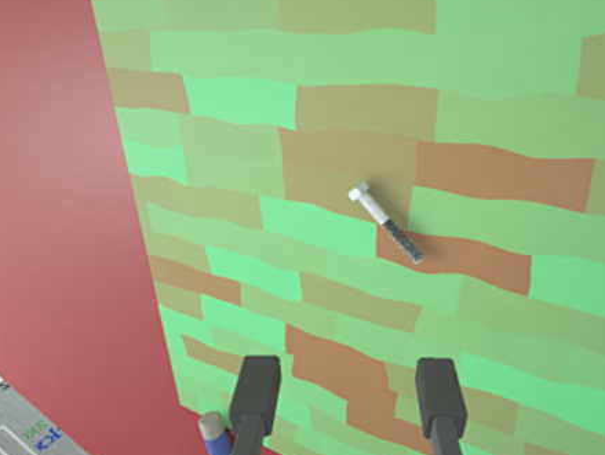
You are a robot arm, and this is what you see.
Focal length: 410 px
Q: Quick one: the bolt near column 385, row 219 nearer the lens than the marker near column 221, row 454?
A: yep
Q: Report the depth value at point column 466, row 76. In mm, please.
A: 122 mm
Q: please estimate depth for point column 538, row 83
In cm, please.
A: 11.2 cm
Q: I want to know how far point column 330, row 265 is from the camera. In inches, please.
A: 7.2 in
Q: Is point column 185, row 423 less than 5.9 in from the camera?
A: nope
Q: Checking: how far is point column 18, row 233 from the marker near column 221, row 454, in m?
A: 0.215 m
